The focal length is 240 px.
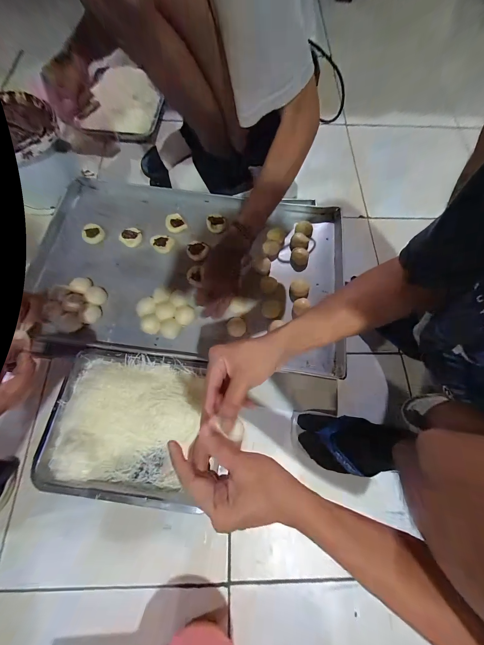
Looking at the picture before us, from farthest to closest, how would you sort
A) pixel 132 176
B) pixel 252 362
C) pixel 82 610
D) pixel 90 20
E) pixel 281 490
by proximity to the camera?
1. pixel 132 176
2. pixel 90 20
3. pixel 82 610
4. pixel 252 362
5. pixel 281 490

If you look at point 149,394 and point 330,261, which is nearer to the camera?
point 149,394

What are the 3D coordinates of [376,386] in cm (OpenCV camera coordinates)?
(30.8, 14.7, 55.8)

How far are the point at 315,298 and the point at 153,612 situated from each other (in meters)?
0.663

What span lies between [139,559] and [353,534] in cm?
40.9

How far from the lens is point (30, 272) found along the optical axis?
22.86 inches

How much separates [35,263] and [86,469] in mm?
483

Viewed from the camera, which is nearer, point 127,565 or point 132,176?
point 127,565

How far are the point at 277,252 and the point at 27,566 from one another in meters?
0.781

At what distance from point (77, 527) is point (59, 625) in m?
0.127

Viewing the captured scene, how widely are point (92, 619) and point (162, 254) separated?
2.256ft

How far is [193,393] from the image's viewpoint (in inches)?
19.45

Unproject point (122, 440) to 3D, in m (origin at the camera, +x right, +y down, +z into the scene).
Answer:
(-0.236, 0.231, 0.478)

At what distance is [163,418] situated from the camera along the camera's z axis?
1.527 feet

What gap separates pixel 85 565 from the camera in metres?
0.428

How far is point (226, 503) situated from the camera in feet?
0.733

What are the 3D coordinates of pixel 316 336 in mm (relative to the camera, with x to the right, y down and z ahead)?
(99, 19, 324)

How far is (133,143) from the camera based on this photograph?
76.1 centimetres

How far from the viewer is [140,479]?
45.8 cm

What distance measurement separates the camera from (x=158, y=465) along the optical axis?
0.477 meters

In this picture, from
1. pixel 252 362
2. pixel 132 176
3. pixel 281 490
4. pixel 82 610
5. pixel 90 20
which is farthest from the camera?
pixel 132 176

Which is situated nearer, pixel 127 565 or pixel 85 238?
pixel 127 565

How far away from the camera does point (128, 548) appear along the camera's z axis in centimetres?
43.6
